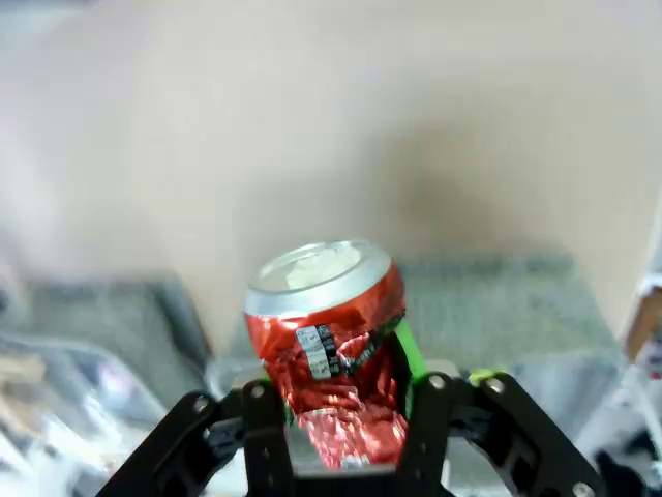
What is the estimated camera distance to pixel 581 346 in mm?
184

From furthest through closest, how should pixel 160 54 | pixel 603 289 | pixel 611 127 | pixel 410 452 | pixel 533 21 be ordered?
1. pixel 603 289
2. pixel 160 54
3. pixel 611 127
4. pixel 533 21
5. pixel 410 452

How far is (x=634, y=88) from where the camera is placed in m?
0.19

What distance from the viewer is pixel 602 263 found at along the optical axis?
263mm

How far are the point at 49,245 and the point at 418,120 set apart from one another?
1.376 feet

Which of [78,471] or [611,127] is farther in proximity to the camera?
[78,471]

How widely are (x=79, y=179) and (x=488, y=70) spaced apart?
367 millimetres

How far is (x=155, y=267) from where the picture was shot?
34.0cm

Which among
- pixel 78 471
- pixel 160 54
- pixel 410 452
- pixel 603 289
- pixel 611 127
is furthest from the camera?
pixel 78 471

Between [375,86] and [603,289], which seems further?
[603,289]

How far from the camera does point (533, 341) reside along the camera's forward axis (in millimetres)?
198

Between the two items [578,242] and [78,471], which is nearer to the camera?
[578,242]

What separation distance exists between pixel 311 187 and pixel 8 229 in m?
0.42

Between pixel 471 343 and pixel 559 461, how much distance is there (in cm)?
14.0

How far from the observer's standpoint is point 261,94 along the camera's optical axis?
9.73 inches

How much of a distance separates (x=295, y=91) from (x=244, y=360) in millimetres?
184

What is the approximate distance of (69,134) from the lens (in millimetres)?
283

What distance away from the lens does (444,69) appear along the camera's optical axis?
0.721ft

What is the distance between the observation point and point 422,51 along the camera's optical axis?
0.22m

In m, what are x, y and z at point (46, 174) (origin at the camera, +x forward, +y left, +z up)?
(0.309, 0.301, 0.086)

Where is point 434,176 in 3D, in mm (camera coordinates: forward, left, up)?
(257, -74, 57)

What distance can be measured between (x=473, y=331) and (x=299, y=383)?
0.455 ft

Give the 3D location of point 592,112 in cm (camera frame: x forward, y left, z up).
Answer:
(21.0, -18.7, 10.3)
